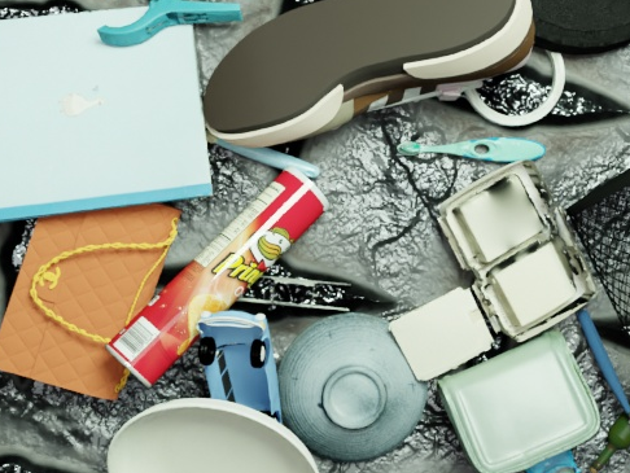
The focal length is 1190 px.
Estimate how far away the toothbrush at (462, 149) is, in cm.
106.5
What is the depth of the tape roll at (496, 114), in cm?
106.8
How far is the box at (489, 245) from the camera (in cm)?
105.4
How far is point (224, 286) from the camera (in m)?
0.976
